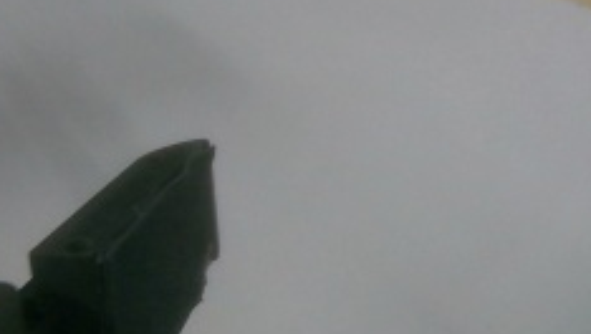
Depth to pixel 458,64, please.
about 36.2 cm

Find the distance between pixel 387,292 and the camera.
about 24.8 cm

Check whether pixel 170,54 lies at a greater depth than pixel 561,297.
yes

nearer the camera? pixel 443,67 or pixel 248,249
pixel 248,249

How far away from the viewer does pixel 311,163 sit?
about 31.3 cm

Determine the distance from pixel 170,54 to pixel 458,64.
about 20.7 cm

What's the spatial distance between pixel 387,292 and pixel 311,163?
about 9.4 cm

